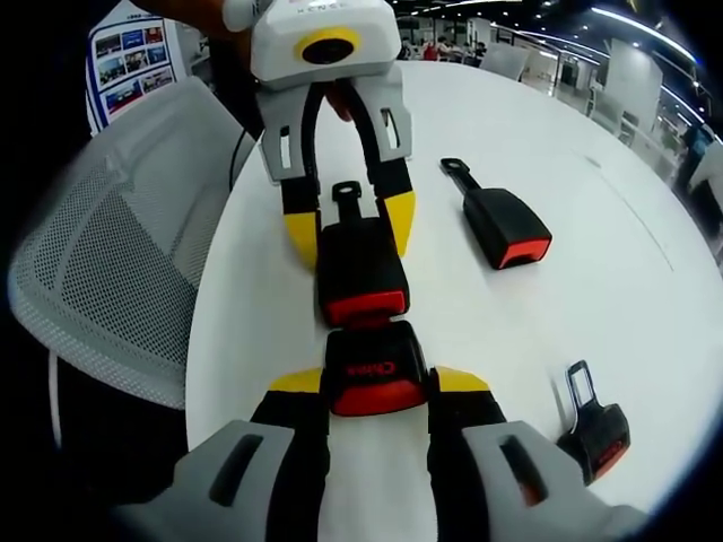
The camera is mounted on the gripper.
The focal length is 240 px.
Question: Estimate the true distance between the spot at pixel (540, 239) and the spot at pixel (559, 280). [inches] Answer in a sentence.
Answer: Measured in 3D, the distance from the spot at pixel (540, 239) to the spot at pixel (559, 280) is 1.7 in.

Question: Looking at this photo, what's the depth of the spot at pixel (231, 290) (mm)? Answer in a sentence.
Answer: The distance between the lens and the spot at pixel (231, 290) is 168 mm.

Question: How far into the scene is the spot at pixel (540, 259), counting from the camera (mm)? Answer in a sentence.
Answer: Relative to the camera, the spot at pixel (540, 259) sits at a depth of 153 mm.

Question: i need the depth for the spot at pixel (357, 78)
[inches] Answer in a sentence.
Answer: The spot at pixel (357, 78) is at a depth of 4.6 in.

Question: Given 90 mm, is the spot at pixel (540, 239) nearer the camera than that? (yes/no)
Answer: no

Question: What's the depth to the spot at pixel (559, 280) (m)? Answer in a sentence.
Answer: The camera is separated from the spot at pixel (559, 280) by 0.144 m.

